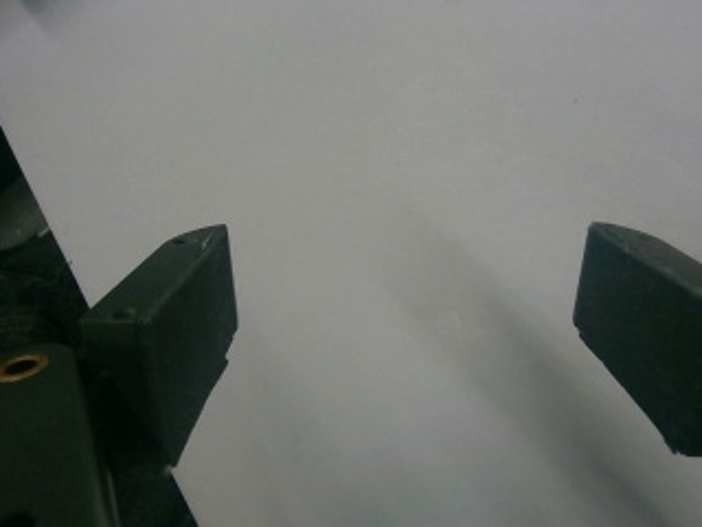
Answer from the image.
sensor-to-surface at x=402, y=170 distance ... 0.181 m.
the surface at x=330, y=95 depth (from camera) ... 0.214 m.
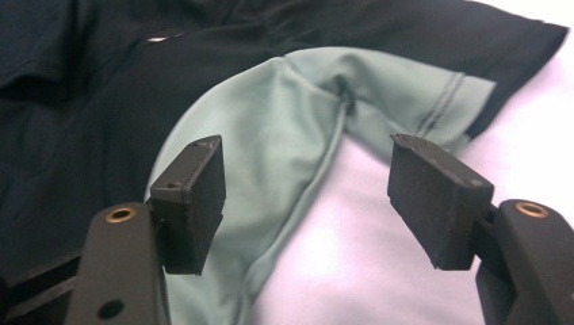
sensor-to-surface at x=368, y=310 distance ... 0.112 m.
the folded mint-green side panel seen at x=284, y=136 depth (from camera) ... 0.136 m.
